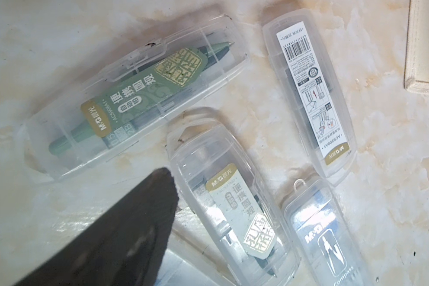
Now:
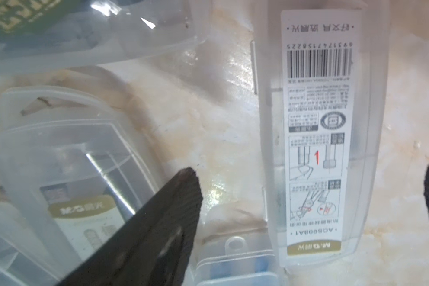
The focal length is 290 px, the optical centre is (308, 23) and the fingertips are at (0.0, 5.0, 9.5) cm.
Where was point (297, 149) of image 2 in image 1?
[305, 94]
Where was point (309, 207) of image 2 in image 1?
[323, 126]
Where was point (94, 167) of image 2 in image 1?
[220, 149]
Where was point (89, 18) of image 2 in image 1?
[210, 69]
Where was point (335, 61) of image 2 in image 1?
[302, 45]
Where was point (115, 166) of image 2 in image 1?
[230, 145]
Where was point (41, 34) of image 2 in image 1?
[194, 82]
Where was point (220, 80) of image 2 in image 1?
[259, 88]
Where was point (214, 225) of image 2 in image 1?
[283, 188]
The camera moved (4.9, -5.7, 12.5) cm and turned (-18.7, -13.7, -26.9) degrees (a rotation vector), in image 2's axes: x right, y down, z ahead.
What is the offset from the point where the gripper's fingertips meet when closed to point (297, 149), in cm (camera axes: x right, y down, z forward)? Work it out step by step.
Same point in image 1: (305, 94)
Lens distortion: small
Corrected for the turn = (305, 94) rotated by (18.7, 13.7, 26.9) degrees = (363, 9)
Parallax in y = 9 - 149 = -140 px
Pixels from centre = 9 - 23 = -14 px
Depth = (focal length * move down - pixels from centre * move ahead) / parallax = (290 * (-5.7) - (-14) * 12.5) / (-140) = (-1653 - (-175)) / (-140) = -1478 / (-140) = 10.6 cm
Right of the camera: about -0.4 cm
Down from the camera: about 4.3 cm
Offset = (right, down, depth) - fingertips = (-0.4, 4.3, 10.6) - (0.0, 5.0, 9.5) = (-0.4, -0.7, 1.1) cm
Would closing now pinch that exact spot? maybe
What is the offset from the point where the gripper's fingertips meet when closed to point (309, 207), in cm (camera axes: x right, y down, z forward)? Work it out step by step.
Same point in image 1: (323, 126)
Lens distortion: small
Corrected for the turn = (323, 126) rotated by (18.7, 13.7, 26.9) degrees = (364, 43)
Parallax in y = 43 - 207 = -164 px
Pixels from centre = 43 - 23 = 20 px
Depth = (focal length * move down - pixels from centre * move ahead) / parallax = (290 * (-5.7) - 20 * 12.5) / (-164) = (-1653 - 250) / (-164) = -1903 / (-164) = 11.6 cm
Right of the camera: about 0.1 cm
Down from the camera: about 6.9 cm
Offset = (right, down, depth) - fingertips = (0.1, 6.9, 11.6) - (0.0, 5.0, 9.5) = (0.1, 1.9, 2.1) cm
Would closing now pinch that exact spot? no
